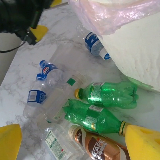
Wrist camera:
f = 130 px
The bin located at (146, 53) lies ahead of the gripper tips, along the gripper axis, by 9.5 cm.
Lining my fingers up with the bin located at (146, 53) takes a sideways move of 9.1 cm right.
